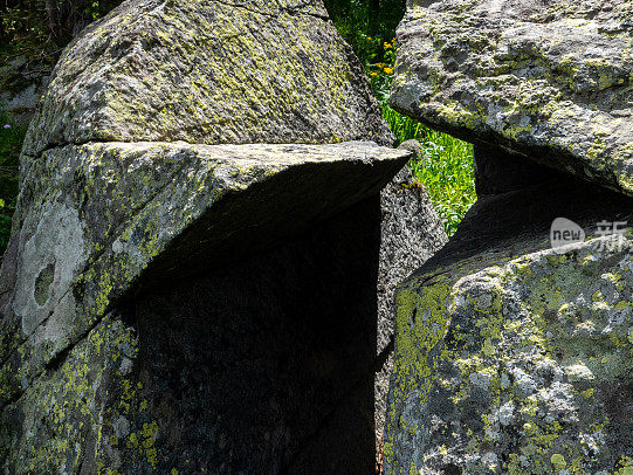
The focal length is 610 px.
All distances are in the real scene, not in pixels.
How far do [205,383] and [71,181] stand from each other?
1.08m

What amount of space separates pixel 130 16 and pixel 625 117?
233 cm

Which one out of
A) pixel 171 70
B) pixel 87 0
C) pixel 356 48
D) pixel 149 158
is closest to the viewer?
pixel 149 158

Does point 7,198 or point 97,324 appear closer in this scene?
point 97,324

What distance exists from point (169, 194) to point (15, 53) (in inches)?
195

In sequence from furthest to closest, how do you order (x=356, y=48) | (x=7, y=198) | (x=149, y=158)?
(x=356, y=48) > (x=7, y=198) > (x=149, y=158)

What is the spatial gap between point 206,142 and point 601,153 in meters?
1.74

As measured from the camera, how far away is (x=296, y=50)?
3691 mm

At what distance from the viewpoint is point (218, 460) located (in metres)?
2.73

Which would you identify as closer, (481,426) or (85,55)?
(481,426)

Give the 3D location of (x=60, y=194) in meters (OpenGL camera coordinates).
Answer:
(-1.18, 0.20, -2.85)

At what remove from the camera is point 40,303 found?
9.44ft

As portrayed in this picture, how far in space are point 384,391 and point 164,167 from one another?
2611 mm

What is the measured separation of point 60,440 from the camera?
2606mm

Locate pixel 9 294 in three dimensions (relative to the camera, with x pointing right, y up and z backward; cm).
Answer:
(-159, -29, -322)

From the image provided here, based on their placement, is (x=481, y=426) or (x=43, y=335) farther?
(x=43, y=335)

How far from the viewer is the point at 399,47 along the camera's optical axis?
266cm

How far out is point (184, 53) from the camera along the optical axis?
9.85 ft

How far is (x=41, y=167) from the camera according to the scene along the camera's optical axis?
122 inches

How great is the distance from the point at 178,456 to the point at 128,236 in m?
0.96

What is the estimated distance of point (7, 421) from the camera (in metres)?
2.92

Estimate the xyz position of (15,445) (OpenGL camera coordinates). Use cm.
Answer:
(-137, -94, -282)

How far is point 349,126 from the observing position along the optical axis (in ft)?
12.9
